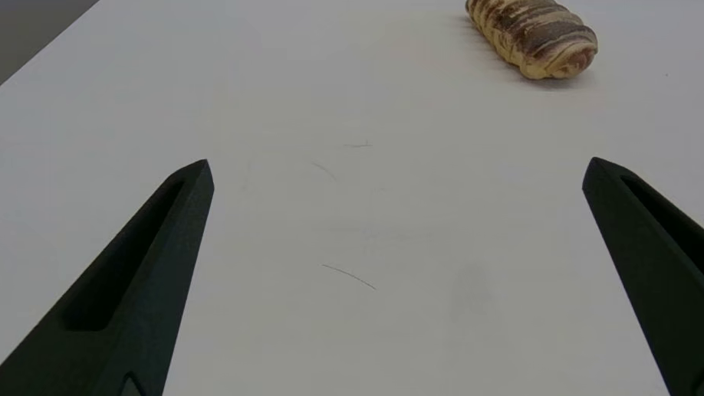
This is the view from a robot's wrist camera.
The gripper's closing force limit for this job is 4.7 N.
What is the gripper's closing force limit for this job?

The closing force limit is 4.7 N.

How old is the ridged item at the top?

I can't tell its age from the photo.

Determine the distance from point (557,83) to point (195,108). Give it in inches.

11.3 in

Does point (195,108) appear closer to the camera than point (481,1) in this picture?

Yes

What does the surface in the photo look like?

It is a plain, white surface with a few thin dark marks on it.

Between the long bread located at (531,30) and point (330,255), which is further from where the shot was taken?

The long bread located at (531,30)

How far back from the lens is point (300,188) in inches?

11.8 in

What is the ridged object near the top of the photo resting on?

It is resting on a white surface.

